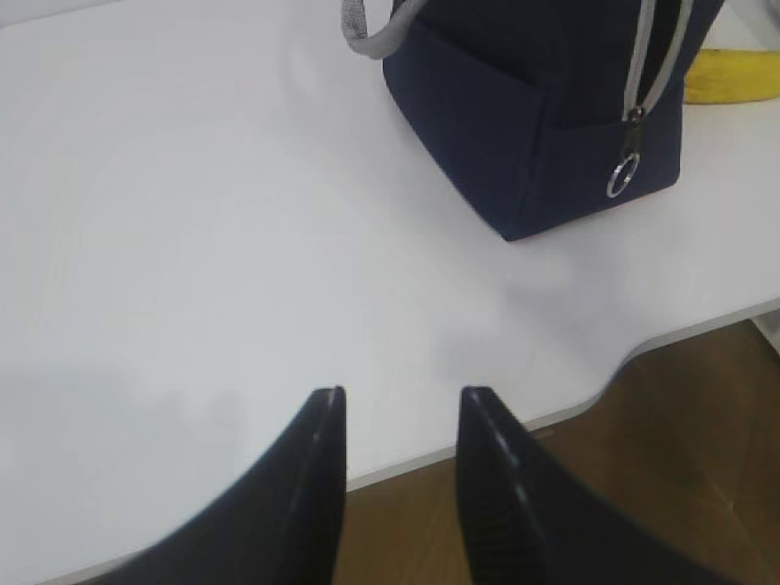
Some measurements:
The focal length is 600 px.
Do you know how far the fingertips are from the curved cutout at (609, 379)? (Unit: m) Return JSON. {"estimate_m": 0.277}
